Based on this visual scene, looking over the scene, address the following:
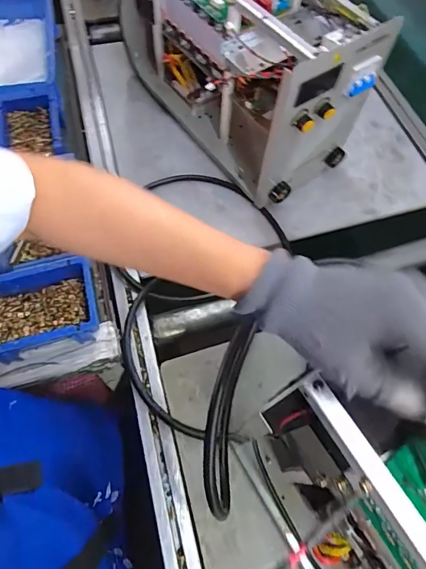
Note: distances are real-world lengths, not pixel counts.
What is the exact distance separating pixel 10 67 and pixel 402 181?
0.815 meters

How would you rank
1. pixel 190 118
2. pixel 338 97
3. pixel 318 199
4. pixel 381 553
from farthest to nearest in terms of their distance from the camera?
pixel 190 118, pixel 318 199, pixel 338 97, pixel 381 553

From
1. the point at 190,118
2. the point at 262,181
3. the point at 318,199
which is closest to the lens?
the point at 262,181

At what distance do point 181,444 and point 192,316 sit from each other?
0.572 feet

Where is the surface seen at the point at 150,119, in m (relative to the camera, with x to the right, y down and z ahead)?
(-0.126, -0.335, 0.784)

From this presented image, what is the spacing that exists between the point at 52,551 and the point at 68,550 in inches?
0.92

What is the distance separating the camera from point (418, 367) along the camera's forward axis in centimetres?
25.5

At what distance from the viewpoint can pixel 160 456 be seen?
0.592 meters

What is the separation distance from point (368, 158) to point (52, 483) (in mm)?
713

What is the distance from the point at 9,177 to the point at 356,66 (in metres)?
0.460

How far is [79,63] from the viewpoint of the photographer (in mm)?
862

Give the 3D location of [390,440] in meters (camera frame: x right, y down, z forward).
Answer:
(0.139, 0.116, 0.343)

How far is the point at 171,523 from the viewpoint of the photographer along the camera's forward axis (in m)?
0.563

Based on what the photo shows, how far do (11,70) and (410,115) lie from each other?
33.31 inches

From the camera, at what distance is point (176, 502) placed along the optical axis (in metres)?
0.571

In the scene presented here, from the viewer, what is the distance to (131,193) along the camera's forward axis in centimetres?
29.2

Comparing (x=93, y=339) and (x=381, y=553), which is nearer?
(x=381, y=553)

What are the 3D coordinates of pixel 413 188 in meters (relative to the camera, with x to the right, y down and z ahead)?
(0.391, -0.189, 0.763)

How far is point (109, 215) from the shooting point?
0.949 ft

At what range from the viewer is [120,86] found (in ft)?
2.721

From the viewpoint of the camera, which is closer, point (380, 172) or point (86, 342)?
point (86, 342)

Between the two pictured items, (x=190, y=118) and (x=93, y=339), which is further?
(x=190, y=118)

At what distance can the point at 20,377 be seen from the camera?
0.580 meters
